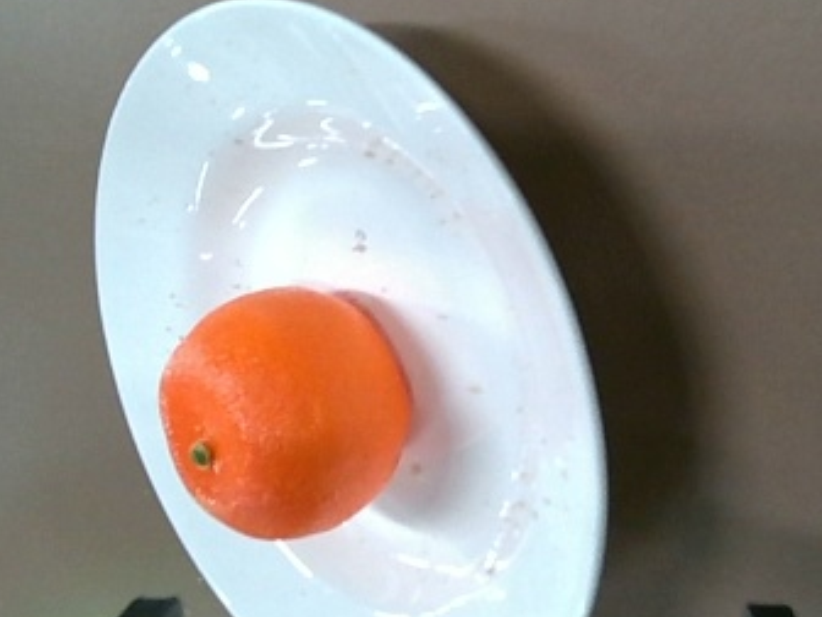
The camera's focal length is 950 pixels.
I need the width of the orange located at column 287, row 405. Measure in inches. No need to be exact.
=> 3 in
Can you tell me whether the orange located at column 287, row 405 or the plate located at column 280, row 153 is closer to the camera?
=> The orange
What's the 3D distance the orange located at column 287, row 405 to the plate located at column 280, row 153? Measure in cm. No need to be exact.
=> 8 cm
